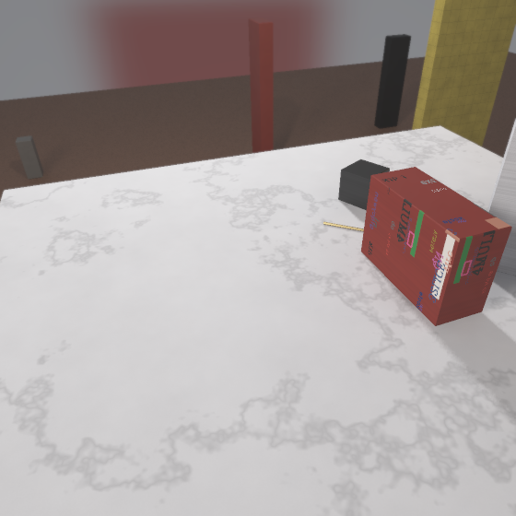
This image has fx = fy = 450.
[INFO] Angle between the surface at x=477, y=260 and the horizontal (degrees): 90
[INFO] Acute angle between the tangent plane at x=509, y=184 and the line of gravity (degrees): 0
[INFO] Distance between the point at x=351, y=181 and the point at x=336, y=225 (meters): 0.062
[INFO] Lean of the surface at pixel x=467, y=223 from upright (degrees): 90
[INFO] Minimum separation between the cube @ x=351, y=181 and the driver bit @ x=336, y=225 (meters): 0.043
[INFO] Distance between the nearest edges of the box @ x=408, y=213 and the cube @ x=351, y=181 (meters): 0.070
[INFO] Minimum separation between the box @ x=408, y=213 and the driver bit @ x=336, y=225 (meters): 0.032
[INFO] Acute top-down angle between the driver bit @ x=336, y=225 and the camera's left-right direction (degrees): 22
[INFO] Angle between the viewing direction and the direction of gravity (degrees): 55
